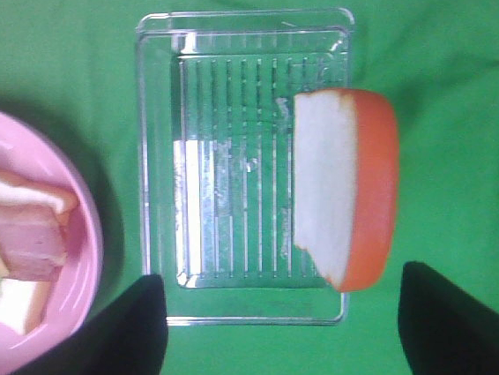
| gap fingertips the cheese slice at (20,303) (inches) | 11 |
